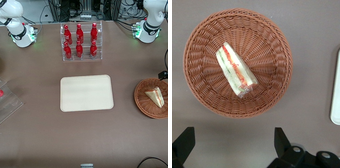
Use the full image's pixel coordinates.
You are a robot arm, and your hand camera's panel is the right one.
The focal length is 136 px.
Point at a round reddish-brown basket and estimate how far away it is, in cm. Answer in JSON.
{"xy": [199, 42], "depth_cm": 36.4}
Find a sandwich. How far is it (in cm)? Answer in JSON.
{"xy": [235, 69], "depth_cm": 32.0}
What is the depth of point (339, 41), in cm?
38.0
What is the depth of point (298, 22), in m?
0.371
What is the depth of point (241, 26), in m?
0.367
